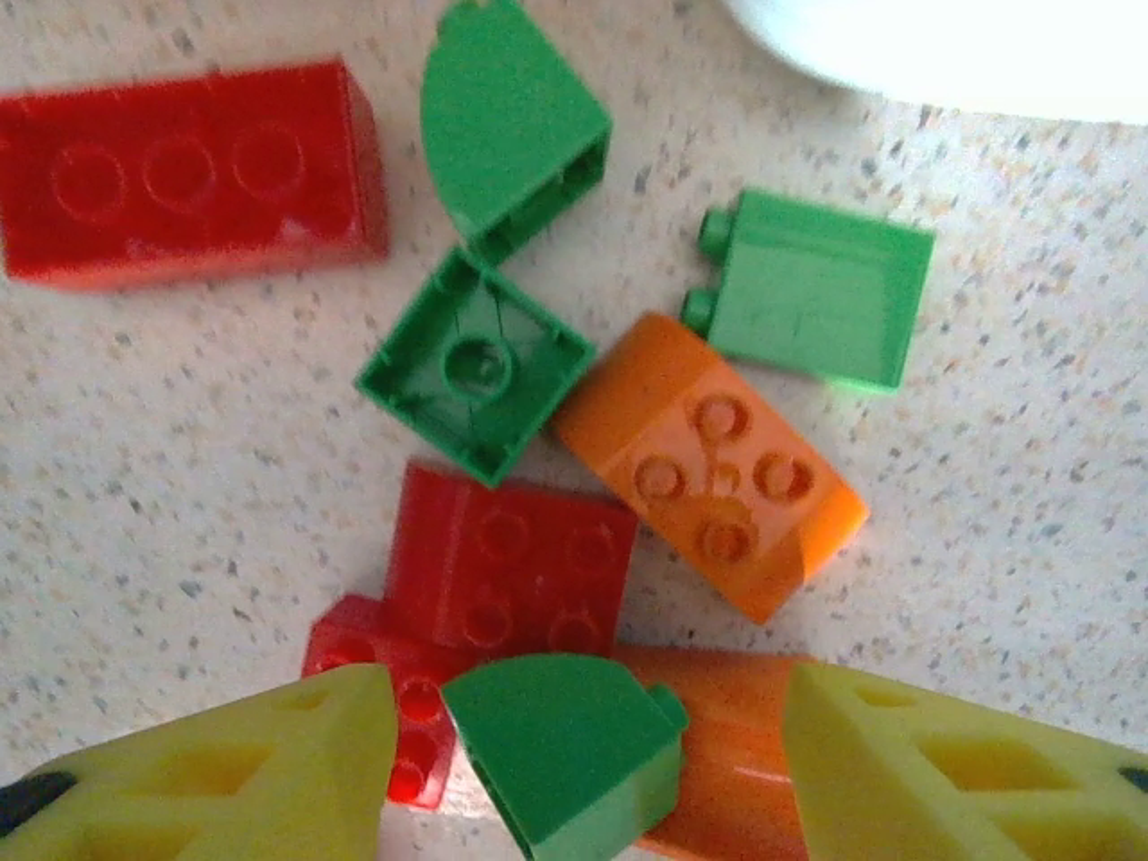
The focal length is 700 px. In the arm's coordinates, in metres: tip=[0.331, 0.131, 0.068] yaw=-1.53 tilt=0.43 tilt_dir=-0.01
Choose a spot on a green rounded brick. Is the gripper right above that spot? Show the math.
Green rounded brick: pixel (565, 743)
Spot straight below the gripper: (581, 619)
Gap right in the image ≈ -0.004 m
Gap up in the image ≈ -0.016 m
Image right, in the arm's axes = (cos(yaw), sin(yaw)) = (cos(-1.53), sin(-1.53)) = (0.041, -0.999)
Image up, in the arm's axes = (-sin(yaw), cos(yaw)) = (0.999, 0.041)
Move = gap right * image right + gap up * image up = -0.004 * (0.041, -0.999) + (-0.016) * (0.999, 0.041) = (-0.016, 0.003) m
New position = tip + move = (0.331, 0.131) + (-0.016, 0.003) = (0.315, 0.134) m
Length of the move = sqrt((-0.016)^2 + 0.003^2) = 0.016 m
Lined up (within 0.02 m)? 0.016 < 0.02, so yes
